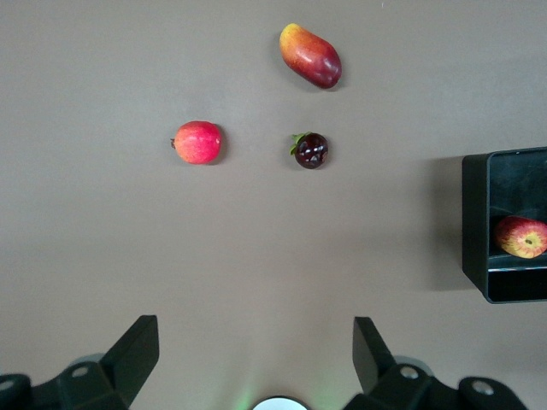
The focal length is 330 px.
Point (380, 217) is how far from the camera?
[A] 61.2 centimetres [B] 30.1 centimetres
[A] 61.2 centimetres
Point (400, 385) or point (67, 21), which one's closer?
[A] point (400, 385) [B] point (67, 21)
[A] point (400, 385)
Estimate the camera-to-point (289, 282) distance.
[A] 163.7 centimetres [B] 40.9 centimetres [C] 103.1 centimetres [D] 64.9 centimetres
[D] 64.9 centimetres
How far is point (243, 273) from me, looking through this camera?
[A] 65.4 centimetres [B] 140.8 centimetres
[A] 65.4 centimetres
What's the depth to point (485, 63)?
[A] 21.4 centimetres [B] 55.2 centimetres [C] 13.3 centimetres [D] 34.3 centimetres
[B] 55.2 centimetres
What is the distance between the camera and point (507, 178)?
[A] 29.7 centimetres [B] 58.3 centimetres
[B] 58.3 centimetres
